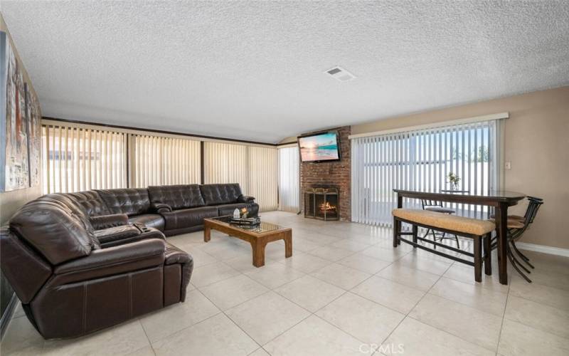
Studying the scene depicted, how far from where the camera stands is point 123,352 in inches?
60.7

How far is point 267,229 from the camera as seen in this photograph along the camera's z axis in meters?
3.36

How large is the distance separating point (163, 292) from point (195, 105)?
11.1 feet

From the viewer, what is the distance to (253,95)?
12.3ft

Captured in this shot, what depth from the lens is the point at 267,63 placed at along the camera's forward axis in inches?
105

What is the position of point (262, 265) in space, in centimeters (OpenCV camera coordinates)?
(-29, 118, 301)

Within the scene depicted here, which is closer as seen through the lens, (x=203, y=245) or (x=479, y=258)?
(x=479, y=258)

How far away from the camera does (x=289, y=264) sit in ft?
10.0

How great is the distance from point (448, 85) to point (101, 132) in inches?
270

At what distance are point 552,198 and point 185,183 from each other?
7.53 metres

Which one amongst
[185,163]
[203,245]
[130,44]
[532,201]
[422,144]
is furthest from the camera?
[185,163]

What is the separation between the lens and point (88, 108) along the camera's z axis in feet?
14.0

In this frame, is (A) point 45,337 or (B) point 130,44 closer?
(A) point 45,337

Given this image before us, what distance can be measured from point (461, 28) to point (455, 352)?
2647 millimetres

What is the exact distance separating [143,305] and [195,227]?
3028mm

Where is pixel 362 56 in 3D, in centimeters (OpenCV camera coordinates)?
(88, -137, 252)

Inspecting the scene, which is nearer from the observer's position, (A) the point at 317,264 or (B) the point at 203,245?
(A) the point at 317,264

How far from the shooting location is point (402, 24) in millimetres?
1982

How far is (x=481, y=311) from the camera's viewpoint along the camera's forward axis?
1982 millimetres

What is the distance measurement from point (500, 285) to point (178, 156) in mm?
6697

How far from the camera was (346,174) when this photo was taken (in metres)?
6.14

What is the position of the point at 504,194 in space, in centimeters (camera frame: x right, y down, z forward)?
(292, 21, 296)

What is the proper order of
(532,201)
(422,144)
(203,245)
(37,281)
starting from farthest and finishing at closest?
1. (422,144)
2. (203,245)
3. (532,201)
4. (37,281)
